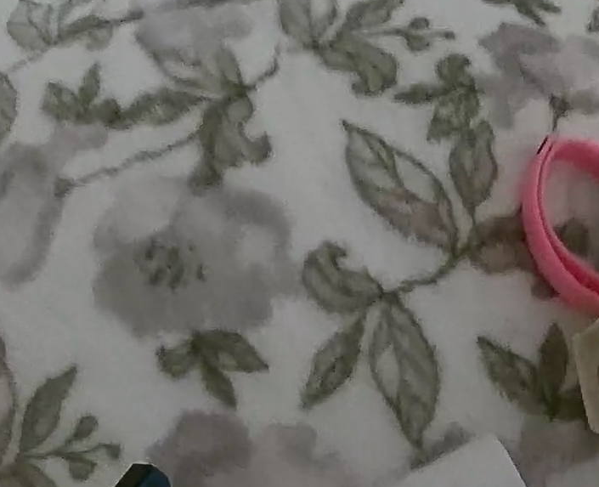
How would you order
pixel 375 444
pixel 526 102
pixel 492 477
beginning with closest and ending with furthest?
1. pixel 492 477
2. pixel 375 444
3. pixel 526 102

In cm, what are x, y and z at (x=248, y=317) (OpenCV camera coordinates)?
(-1.6, 2.3, 16.3)

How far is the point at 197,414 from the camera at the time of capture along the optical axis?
153mm

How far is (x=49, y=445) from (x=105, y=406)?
0.027 meters

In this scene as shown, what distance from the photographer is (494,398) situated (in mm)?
145

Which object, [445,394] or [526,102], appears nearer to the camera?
[445,394]

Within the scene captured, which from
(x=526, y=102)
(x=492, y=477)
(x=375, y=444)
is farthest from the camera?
(x=526, y=102)

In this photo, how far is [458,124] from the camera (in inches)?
7.12

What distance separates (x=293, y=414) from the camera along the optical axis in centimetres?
15.0

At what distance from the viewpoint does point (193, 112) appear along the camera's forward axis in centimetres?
19.4

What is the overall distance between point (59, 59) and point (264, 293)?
0.156 metres

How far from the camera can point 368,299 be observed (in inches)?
6.32

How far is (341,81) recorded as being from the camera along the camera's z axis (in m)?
0.192

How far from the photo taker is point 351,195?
6.85 inches

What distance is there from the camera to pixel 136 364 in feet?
0.529

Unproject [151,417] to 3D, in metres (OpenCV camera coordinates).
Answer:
(-0.048, 0.053, 0.154)

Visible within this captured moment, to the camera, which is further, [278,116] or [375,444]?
[278,116]

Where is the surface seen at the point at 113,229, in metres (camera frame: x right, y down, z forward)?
(-0.067, -0.006, 0.180)

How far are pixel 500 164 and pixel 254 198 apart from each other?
86mm

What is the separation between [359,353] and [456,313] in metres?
0.033

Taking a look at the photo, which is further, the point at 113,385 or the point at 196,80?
the point at 196,80

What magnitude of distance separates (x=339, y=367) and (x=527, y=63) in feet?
0.464

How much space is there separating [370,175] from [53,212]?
4.71 inches
